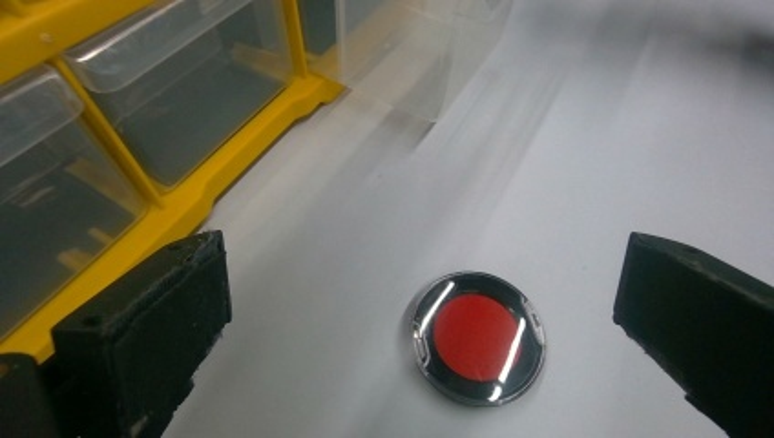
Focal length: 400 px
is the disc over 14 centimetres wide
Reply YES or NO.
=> NO
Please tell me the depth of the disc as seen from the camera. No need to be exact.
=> 18 centimetres
